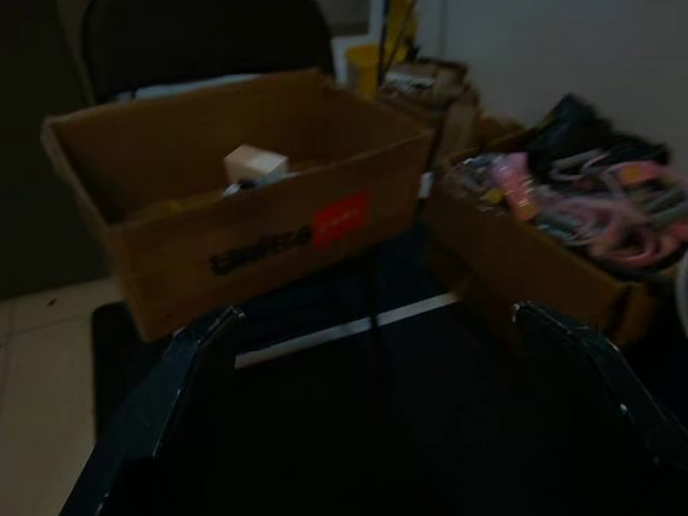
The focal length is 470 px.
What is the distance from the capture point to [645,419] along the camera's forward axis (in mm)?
71

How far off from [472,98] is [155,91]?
1012mm

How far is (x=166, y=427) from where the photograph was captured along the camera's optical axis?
0.224 ft

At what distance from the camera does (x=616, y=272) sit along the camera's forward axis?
823mm

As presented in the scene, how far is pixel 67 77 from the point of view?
950 millimetres

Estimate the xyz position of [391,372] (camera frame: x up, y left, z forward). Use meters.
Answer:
(-0.244, -0.102, 0.993)

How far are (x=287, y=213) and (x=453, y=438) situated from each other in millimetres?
571

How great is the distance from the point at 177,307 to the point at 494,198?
65.2cm

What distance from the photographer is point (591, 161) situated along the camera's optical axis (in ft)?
3.256

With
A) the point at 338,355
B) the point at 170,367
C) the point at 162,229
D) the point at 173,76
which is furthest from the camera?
the point at 338,355

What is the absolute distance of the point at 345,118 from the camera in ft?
2.740

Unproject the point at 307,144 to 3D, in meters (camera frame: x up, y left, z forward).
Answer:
(0.224, 0.072, 0.923)

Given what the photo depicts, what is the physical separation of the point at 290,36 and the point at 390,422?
74.2cm

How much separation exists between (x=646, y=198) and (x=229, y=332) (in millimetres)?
1023

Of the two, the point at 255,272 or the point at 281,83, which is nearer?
the point at 255,272

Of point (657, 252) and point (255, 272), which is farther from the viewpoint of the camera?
point (657, 252)

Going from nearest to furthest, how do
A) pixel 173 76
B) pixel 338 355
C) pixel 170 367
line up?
pixel 170 367 < pixel 173 76 < pixel 338 355

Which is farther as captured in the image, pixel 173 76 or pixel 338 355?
pixel 338 355

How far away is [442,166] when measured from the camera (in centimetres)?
104.0

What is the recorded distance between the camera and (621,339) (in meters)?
0.865

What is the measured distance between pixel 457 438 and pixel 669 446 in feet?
2.915

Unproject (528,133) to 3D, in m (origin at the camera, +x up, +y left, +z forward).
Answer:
(0.317, -0.469, 1.177)

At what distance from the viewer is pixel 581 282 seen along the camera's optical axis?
84.0 cm
